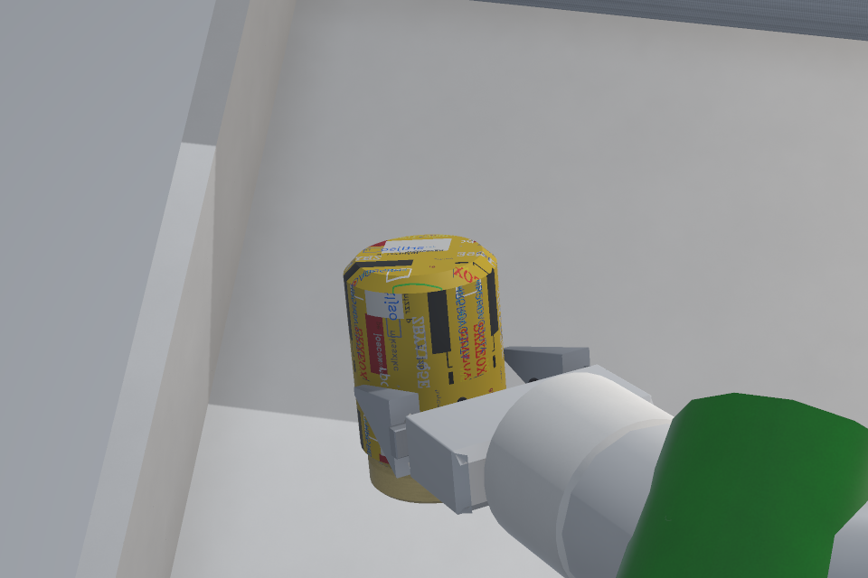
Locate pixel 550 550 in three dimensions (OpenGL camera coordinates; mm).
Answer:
(43, -96, -672)

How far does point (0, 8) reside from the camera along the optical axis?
7.883ft

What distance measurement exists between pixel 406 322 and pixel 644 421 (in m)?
0.153

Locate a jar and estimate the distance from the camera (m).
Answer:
[422, 331], 0.788 m

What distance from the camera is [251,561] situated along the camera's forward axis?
3.435 ft

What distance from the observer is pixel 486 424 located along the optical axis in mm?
731

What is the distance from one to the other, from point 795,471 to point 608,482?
0.264ft

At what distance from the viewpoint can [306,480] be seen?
1.069m

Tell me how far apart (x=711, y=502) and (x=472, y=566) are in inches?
18.37

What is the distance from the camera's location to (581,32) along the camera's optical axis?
3.984ft

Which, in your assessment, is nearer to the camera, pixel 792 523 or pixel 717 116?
pixel 792 523

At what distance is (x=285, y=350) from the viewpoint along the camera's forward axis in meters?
1.109

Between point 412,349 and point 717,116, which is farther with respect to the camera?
point 717,116

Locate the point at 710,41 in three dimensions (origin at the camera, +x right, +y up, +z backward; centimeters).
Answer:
(18.2, 16.3, -120.9)

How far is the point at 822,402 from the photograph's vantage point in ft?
3.563

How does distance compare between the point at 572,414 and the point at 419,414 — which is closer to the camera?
the point at 572,414

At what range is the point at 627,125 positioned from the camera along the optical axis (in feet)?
3.870

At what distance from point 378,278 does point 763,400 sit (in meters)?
0.233
